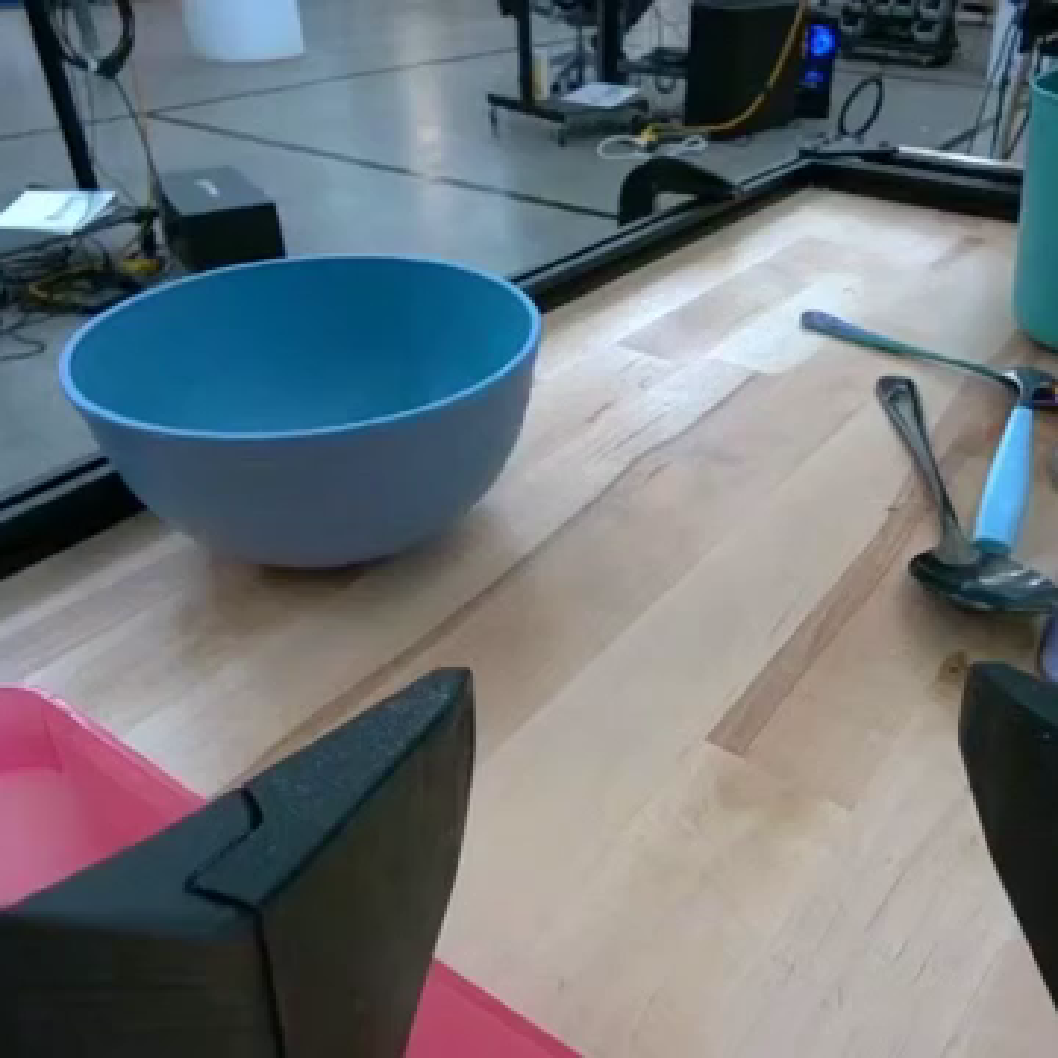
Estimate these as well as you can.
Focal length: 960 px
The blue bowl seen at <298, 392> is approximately 12.6 cm in width.
